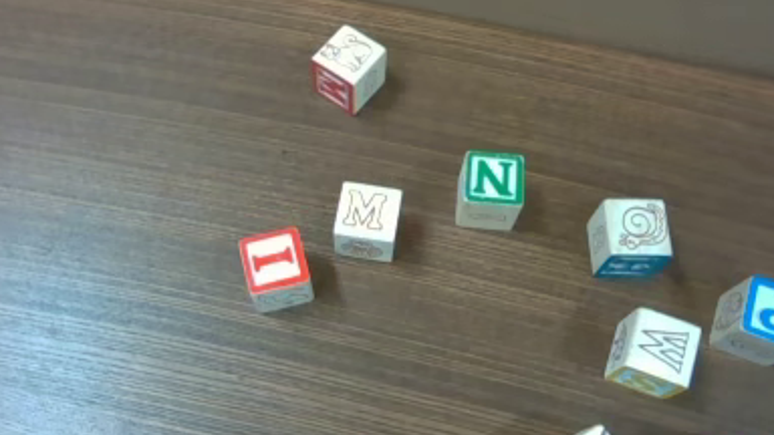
what is distance of the topmost cube at (347, 59) to the camera
A) 65 cm B) 36 cm
B
Quick check: width of the topmost cube at (347, 59)?
A) 1 cm B) 4 cm C) 2 cm
B
